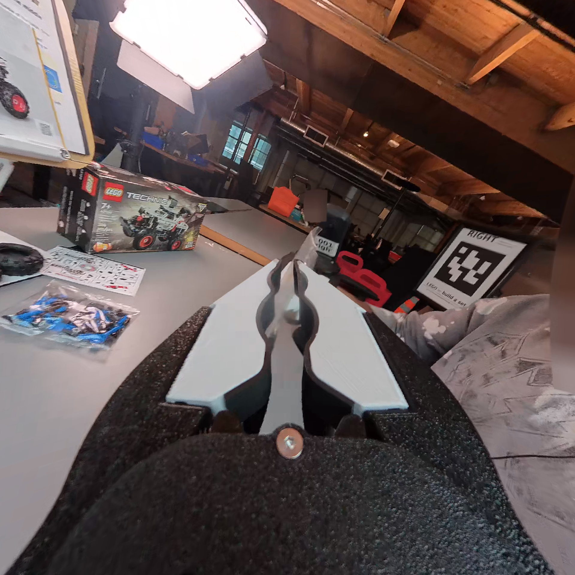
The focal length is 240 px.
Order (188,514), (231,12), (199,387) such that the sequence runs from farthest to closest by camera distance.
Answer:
(231,12) → (199,387) → (188,514)

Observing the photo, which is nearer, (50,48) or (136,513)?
(136,513)

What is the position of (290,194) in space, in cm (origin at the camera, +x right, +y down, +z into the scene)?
(3.4, -112.0, 290.5)

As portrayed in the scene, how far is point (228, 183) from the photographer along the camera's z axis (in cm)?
465.6

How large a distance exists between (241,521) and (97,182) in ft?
1.636

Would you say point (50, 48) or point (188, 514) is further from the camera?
point (50, 48)

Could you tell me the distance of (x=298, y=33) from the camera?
11.551ft

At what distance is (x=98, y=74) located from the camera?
3.006 meters

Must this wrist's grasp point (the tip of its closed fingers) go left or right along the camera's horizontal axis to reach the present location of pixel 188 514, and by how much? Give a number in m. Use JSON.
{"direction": "left", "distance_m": 0.017}

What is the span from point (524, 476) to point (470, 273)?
68.5cm

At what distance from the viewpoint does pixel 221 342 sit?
0.081 metres

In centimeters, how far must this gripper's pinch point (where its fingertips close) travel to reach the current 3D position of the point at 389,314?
44.7

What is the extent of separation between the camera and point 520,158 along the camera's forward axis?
341.4 centimetres

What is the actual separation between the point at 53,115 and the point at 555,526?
0.675 meters

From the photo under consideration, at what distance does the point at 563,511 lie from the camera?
0.200 metres

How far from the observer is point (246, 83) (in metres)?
0.573

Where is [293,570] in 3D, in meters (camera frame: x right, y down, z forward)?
(0.001, 0.043, 0.037)

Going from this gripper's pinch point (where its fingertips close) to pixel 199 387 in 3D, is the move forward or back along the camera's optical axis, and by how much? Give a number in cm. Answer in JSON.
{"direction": "back", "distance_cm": 8.6}

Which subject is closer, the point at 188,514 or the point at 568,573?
the point at 188,514

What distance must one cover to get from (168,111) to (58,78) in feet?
13.776

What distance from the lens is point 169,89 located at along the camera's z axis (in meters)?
0.596

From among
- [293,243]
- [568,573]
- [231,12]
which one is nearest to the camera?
[568,573]

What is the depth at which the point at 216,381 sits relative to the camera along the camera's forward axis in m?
0.068

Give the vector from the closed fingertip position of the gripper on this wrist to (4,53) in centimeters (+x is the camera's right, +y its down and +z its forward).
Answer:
(-30.2, -23.5, 10.5)

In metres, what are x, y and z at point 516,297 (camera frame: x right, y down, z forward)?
(0.359, 0.016, 0.378)

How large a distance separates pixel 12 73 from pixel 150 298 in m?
0.299

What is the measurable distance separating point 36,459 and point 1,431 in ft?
0.119
